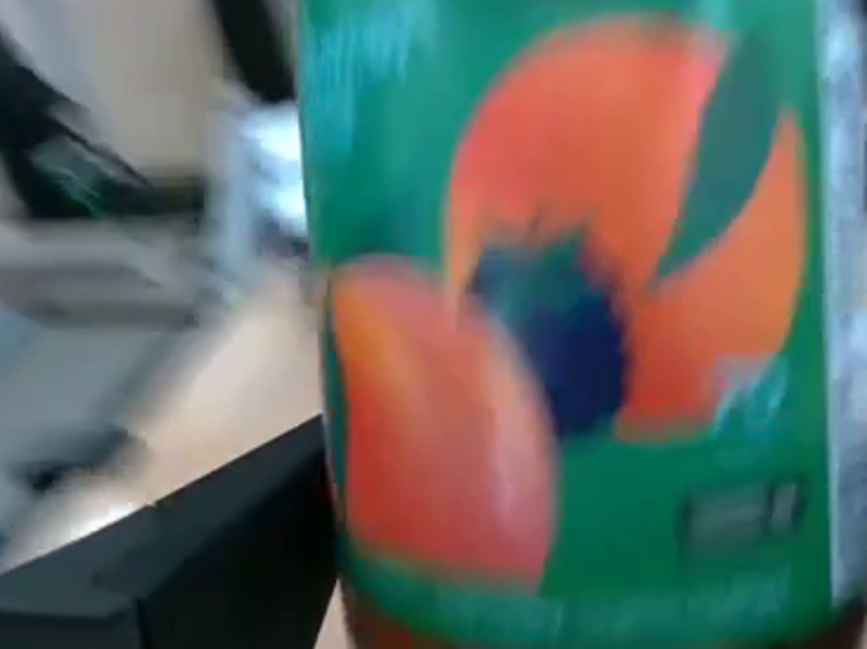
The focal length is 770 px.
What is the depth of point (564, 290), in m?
0.068
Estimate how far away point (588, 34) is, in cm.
6.6
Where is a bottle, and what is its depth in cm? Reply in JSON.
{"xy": [581, 50], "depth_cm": 6.6}
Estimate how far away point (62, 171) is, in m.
0.651
